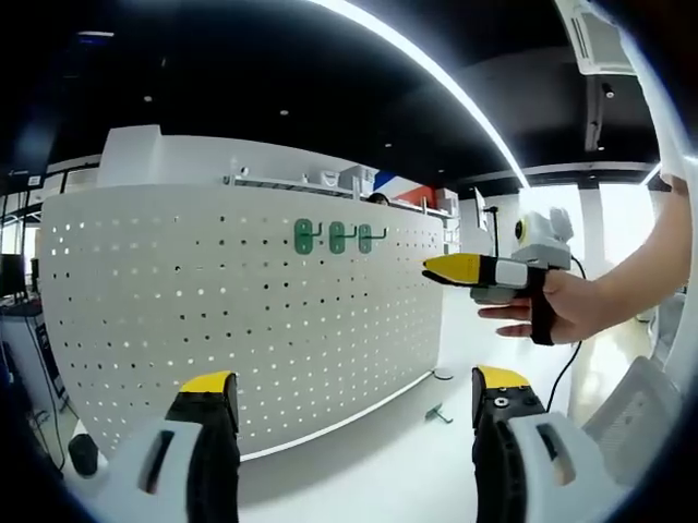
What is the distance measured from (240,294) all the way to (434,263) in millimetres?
215

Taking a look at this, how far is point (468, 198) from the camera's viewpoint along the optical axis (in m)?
5.00

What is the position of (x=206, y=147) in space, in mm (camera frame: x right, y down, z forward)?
(-1732, -1410, 2069)

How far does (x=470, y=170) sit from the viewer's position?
395.6cm

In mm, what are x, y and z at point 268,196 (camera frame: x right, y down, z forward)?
(-98, -82, 250)

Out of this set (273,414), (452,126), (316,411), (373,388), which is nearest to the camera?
(273,414)

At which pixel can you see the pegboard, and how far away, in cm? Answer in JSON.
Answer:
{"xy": [240, 316], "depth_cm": 23.6}

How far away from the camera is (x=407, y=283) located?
1.373 ft

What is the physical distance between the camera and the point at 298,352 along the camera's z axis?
283mm

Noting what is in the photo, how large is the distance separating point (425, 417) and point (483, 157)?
4447 millimetres

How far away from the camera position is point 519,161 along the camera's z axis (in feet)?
10.88

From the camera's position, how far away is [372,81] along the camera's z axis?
182.3 cm

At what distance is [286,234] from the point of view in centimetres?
26.9

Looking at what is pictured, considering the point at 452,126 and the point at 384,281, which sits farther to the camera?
the point at 452,126

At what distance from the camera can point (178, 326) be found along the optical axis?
0.19 meters

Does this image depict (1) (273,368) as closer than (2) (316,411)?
Yes

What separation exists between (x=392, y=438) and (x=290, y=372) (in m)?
0.20

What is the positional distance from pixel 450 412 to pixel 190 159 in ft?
9.90
